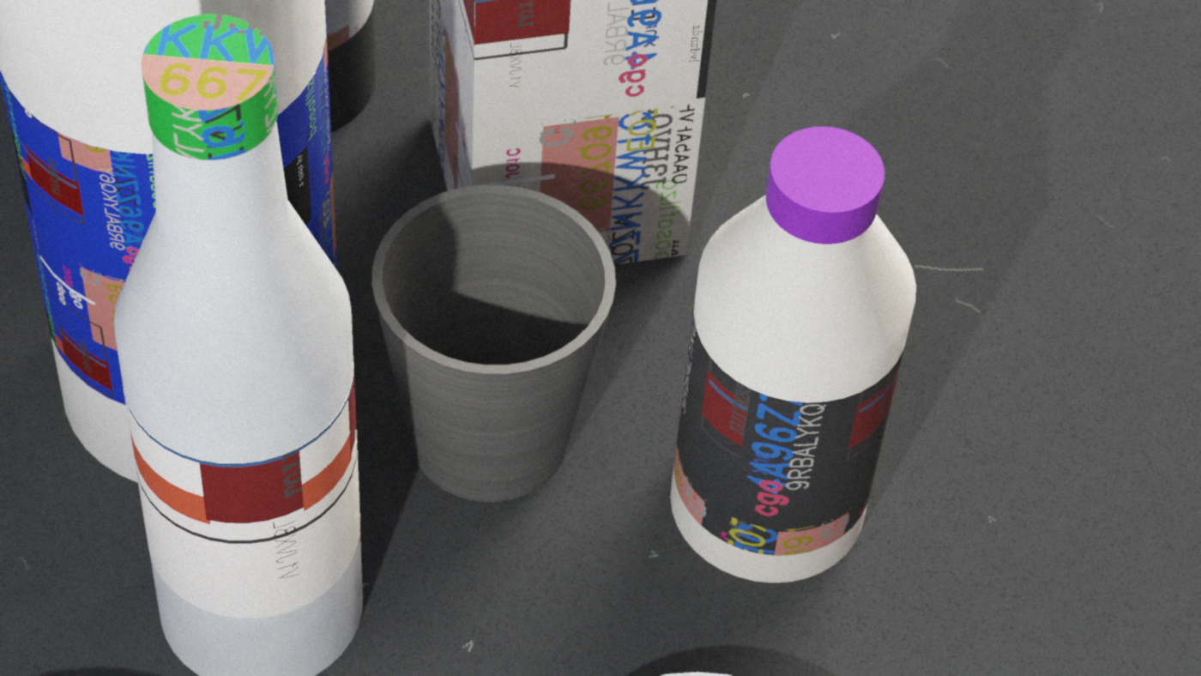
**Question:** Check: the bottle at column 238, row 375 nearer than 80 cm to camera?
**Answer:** Yes.

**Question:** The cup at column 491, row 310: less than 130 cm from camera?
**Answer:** Yes.

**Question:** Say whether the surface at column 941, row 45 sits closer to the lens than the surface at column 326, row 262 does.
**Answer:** No.

